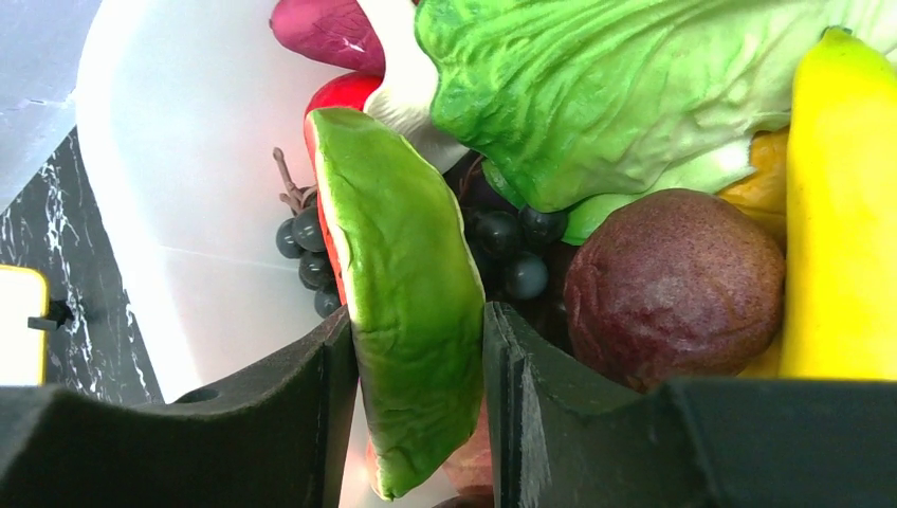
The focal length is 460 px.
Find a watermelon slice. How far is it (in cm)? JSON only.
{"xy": [402, 243], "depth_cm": 12.6}
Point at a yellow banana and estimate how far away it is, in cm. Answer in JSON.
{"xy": [841, 212], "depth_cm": 9.7}
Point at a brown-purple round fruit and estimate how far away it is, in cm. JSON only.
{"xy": [672, 280], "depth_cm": 11.2}
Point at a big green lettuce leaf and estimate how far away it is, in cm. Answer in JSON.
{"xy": [635, 95], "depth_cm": 12.9}
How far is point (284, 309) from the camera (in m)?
0.202
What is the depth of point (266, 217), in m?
0.216
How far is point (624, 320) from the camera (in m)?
0.118
